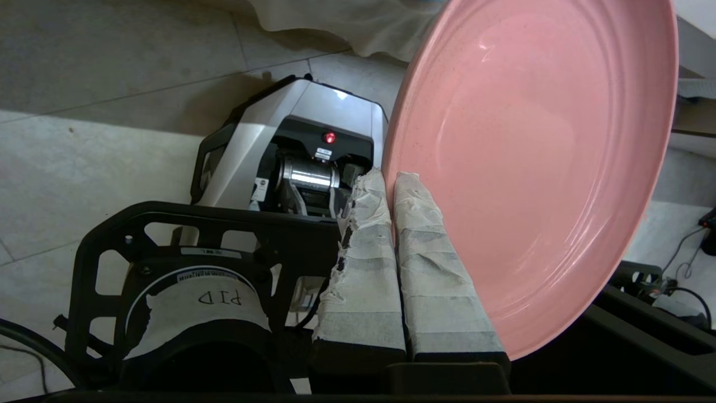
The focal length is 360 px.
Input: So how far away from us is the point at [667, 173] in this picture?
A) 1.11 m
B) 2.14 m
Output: B
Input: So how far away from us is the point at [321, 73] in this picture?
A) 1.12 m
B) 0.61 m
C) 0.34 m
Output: A
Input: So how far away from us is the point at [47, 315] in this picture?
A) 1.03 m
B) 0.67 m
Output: A
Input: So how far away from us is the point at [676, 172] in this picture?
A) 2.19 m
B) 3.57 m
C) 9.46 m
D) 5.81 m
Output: A
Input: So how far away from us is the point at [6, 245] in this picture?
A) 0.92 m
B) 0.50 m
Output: A
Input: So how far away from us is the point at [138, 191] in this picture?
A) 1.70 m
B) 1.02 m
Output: B
